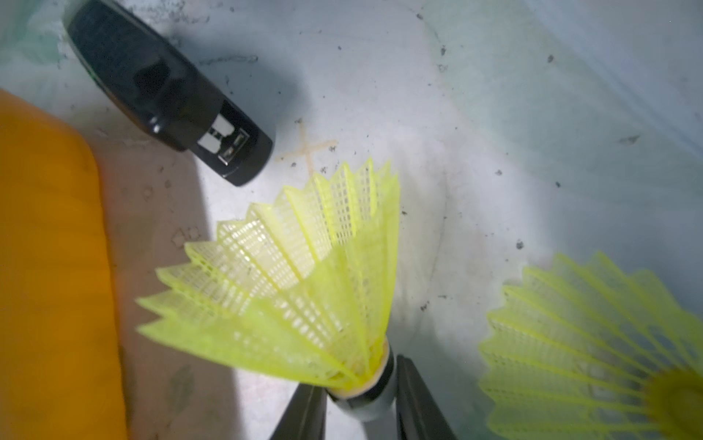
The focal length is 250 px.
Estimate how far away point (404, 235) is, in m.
0.112
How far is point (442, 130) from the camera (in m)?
0.116
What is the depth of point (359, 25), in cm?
12.8
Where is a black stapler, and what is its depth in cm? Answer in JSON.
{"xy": [167, 91], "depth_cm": 8.7}
